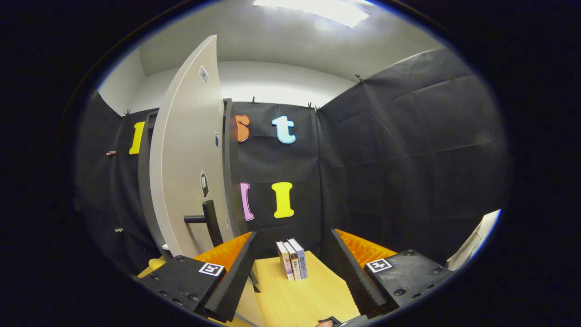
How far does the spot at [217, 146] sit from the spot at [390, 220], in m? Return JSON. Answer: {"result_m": 0.802}
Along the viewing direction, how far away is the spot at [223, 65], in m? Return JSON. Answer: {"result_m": 1.003}
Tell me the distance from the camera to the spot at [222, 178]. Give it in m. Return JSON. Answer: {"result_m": 0.377}
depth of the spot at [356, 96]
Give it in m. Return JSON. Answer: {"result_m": 0.756}
